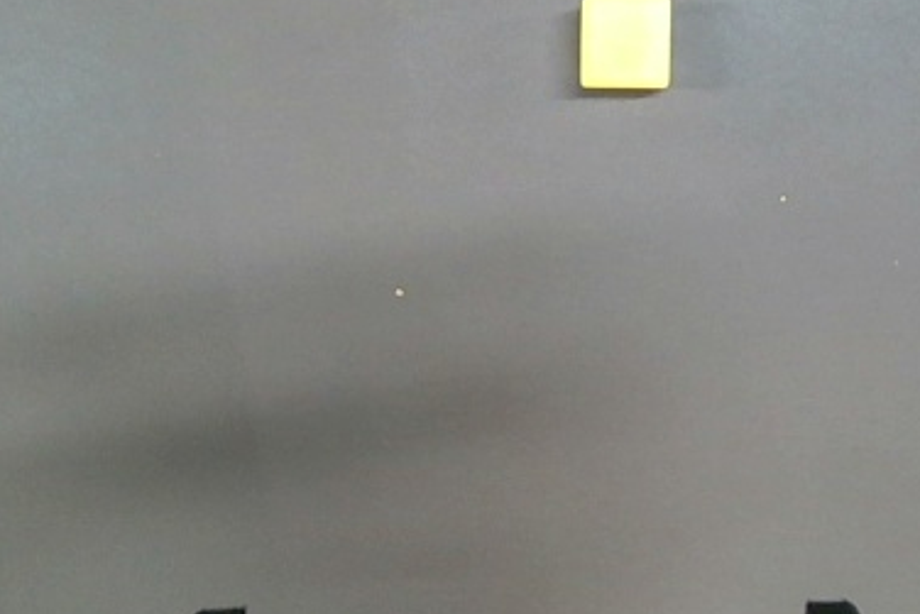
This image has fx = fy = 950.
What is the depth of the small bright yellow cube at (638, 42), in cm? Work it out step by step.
True size ≈ 4.9 cm
Opposite edges: (581, 42), (669, 42)
Size in the image = 669 − 581 = 88 px
Depth = focal length × true size ÷ size in the image = 950 × 4.9 ÷ 88 = 52.9 cm
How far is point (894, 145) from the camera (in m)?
0.574
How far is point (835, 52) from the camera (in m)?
0.566
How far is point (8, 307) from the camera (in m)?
0.610
